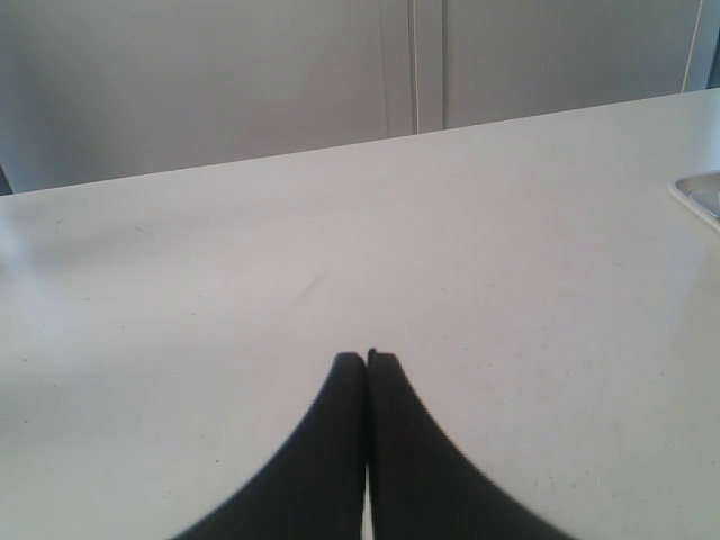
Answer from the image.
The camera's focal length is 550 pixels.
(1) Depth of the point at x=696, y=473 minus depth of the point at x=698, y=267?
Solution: About -6.1 in
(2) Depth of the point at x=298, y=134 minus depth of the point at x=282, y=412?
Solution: About 30.0 in
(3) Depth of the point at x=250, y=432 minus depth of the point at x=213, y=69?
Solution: About -26.9 in
